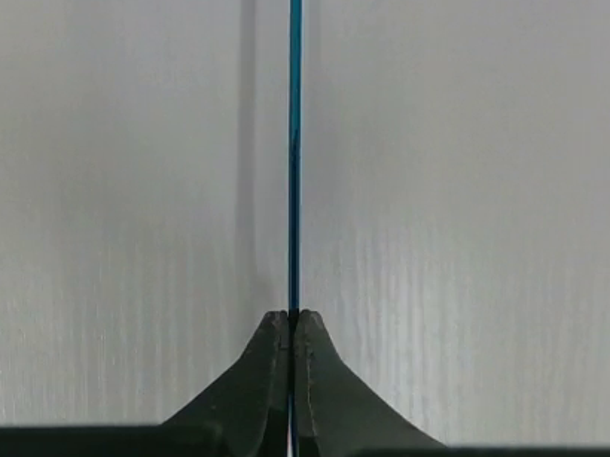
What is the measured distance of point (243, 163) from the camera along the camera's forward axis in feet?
0.529

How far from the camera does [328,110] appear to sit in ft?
0.542

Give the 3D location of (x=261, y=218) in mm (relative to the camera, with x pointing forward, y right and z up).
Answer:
(164, -12, 3)

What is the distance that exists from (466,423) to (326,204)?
0.279 feet

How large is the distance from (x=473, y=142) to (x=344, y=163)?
4.1 cm

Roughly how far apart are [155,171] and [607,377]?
0.162m

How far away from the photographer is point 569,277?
189 millimetres

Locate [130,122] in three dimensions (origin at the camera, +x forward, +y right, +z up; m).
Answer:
(0.153, -0.046, 0.028)

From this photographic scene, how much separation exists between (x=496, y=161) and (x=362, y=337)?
6.7cm

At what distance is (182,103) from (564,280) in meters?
0.131

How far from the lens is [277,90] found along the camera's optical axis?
0.161 meters

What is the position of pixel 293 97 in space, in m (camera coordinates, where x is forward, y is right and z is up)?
(0.163, -0.003, 0.036)

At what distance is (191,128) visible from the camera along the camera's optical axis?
157 millimetres

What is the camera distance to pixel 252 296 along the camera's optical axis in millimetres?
165

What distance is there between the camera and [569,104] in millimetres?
182

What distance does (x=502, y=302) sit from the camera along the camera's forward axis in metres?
0.184

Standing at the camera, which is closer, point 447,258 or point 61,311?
point 61,311

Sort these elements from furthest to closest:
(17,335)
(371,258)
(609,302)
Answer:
(609,302) > (371,258) > (17,335)

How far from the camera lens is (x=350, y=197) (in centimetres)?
16.9

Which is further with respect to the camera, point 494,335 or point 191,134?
point 494,335

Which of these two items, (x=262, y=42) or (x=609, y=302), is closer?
(x=262, y=42)

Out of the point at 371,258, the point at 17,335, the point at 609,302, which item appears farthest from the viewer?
the point at 609,302

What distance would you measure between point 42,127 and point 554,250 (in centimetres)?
15.5
